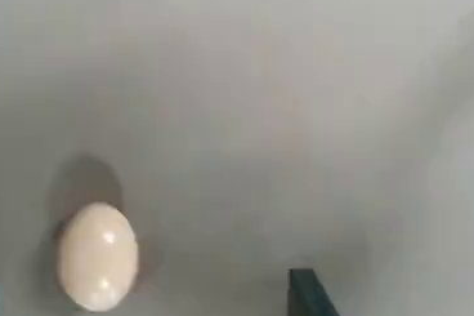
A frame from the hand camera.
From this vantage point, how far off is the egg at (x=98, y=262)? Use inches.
Approximately 9.8 inches.

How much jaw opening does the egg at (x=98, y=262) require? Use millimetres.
Probably around 41 millimetres.

